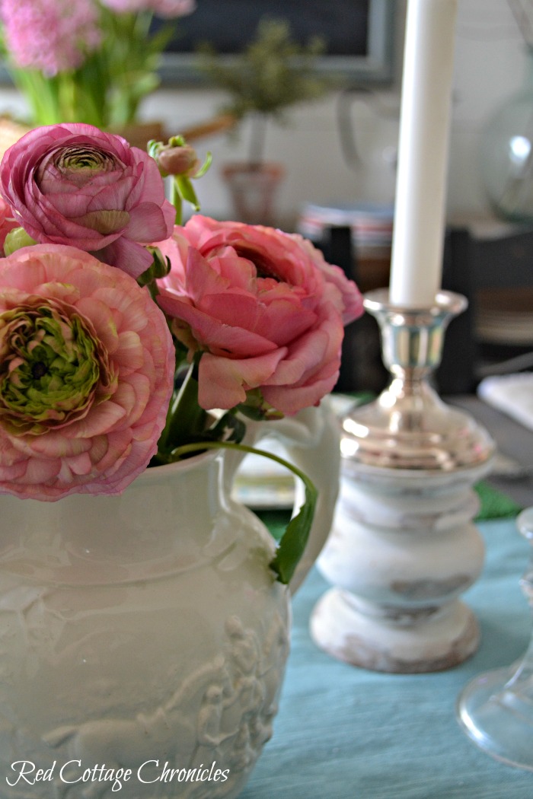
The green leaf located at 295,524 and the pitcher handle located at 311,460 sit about 5.6 cm from each other.
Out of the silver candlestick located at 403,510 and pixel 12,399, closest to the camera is pixel 12,399.
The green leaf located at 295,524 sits 50.9 cm from the camera.
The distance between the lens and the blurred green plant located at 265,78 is 154.5 cm.
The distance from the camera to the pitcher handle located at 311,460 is 56.0 cm.
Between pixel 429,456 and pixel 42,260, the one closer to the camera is pixel 42,260.
